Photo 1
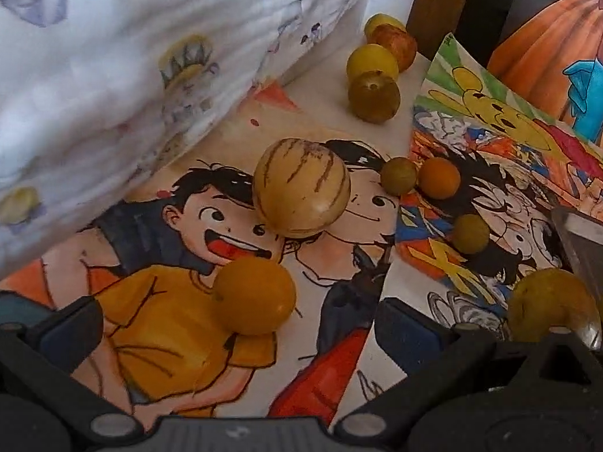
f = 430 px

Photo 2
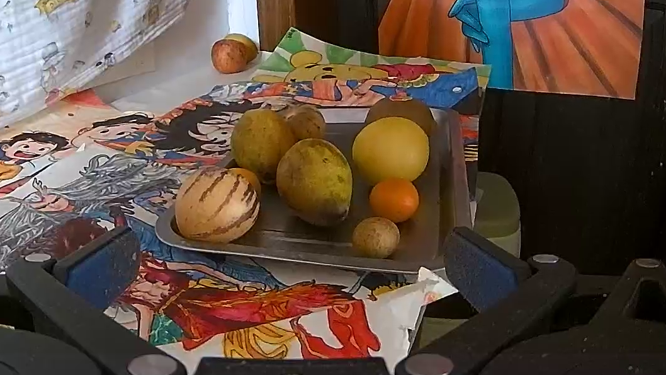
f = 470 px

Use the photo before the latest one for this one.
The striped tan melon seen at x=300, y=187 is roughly 5.1cm across.
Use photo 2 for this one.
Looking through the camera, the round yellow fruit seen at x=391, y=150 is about 33.7cm away.
